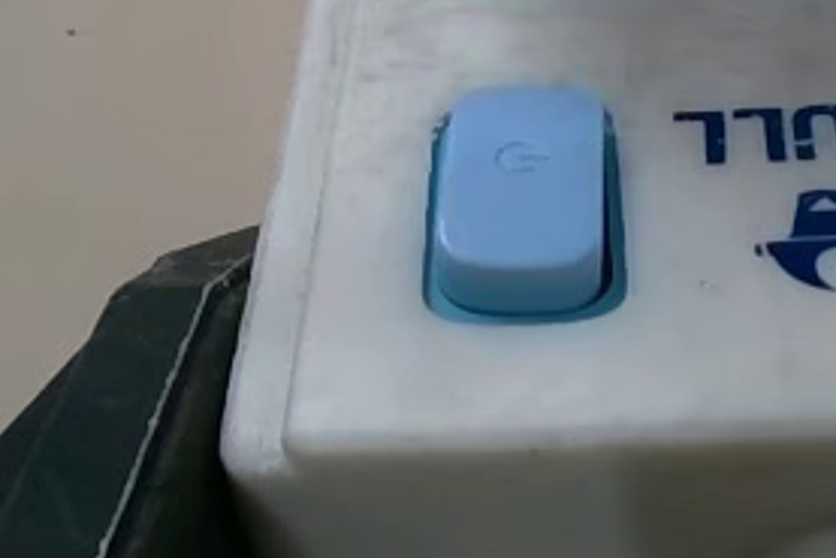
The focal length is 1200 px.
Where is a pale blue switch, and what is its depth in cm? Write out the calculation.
Pixel: (520, 164)
Edge pixels: (433, 202), (605, 202)
Apparent size = 605 − 433 = 172 px
Physical size ≈ 1.0 cm
Distance = focal length × physical size / apparent size = 1200 × 1.0 / 172 = 7.0 cm
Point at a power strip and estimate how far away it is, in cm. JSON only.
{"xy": [686, 315], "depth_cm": 7.1}
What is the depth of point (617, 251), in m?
0.074
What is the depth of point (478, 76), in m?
0.086
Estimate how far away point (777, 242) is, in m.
0.075
